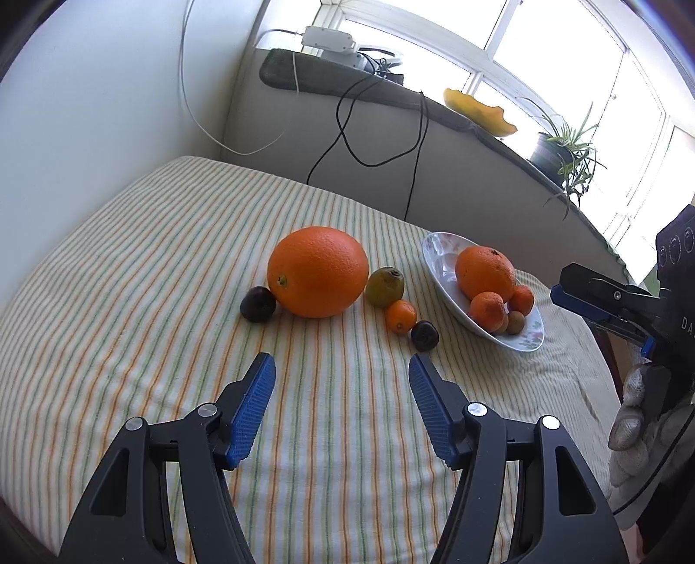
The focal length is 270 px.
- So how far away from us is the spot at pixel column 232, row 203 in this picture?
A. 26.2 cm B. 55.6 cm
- A. 26.2 cm
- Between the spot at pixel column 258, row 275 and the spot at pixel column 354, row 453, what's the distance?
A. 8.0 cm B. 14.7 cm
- B. 14.7 cm
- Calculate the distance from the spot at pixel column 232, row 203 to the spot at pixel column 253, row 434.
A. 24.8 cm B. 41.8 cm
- A. 24.8 cm
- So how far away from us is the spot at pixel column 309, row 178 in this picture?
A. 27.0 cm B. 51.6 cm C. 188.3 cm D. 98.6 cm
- B. 51.6 cm
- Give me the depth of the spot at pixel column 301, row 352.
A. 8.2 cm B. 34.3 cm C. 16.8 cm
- C. 16.8 cm
